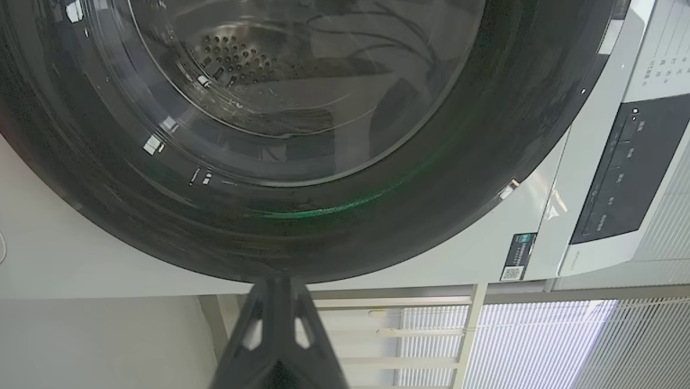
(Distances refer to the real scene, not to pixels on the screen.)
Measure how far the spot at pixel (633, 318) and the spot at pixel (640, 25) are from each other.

Roughly 196.2 cm.

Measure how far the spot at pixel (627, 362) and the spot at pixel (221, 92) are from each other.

Roughly 235.9 cm.

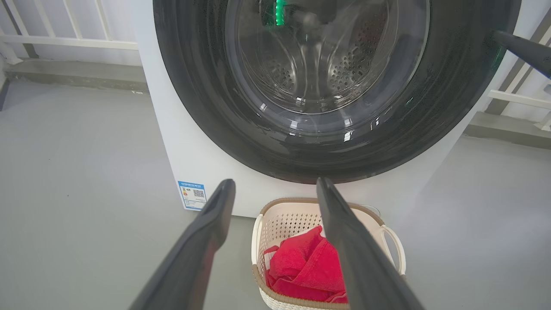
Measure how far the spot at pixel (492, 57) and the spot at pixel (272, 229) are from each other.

Roughly 53.6 cm.

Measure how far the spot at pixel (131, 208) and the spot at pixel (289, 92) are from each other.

Roughly 60.5 cm.

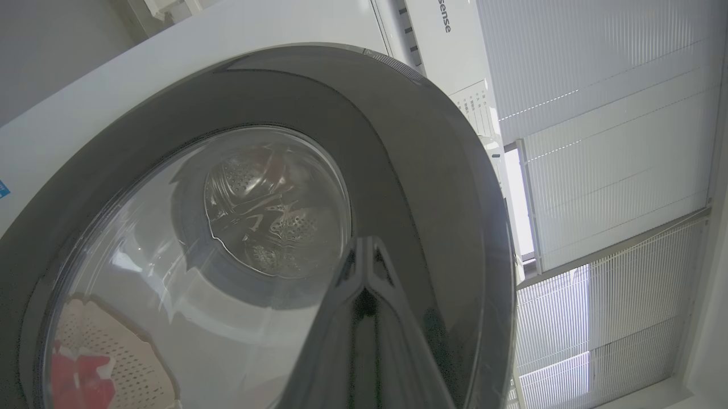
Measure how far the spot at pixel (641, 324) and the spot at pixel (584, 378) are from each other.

Roughly 59.0 cm.

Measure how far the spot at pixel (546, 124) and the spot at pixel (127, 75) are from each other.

Roughly 168.3 cm.

